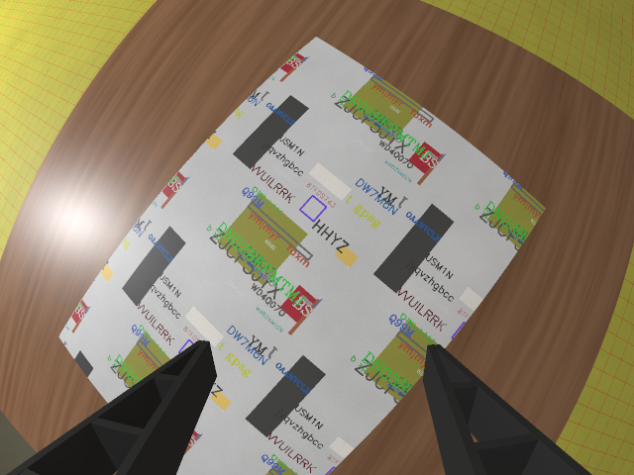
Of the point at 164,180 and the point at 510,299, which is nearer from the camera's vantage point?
the point at 510,299

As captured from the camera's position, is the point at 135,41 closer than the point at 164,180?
No

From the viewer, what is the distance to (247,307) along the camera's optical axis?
16.2cm

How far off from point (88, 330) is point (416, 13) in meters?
0.286

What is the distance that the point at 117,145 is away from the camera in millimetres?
218

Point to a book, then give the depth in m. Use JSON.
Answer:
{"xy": [304, 266], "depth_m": 0.163}

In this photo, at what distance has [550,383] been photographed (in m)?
0.164

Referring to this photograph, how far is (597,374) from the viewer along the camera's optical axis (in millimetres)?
160

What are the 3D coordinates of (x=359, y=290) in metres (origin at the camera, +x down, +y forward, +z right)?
(0.023, 0.158, 0.018)

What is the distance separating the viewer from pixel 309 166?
0.171m

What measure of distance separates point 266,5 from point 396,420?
0.924 ft

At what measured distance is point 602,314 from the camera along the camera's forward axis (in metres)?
0.166

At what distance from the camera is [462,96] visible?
0.198 meters

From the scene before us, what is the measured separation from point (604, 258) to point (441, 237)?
0.390 feet

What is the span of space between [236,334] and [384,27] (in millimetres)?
209

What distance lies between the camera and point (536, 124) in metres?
0.190

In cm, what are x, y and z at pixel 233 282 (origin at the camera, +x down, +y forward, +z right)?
(2.1, 16.5, -3.9)

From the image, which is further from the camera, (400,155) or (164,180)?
(164,180)
